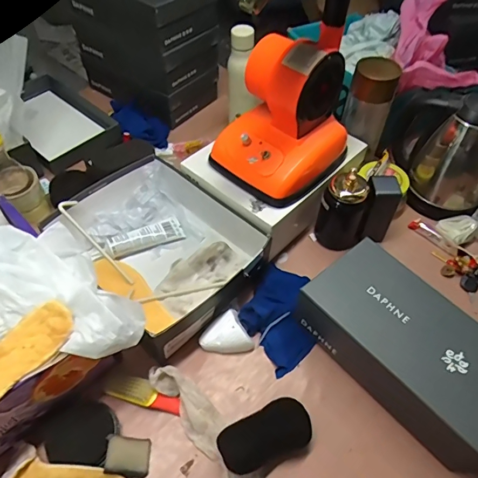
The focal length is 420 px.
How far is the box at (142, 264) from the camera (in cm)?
73.7
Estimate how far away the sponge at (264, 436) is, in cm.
58.0
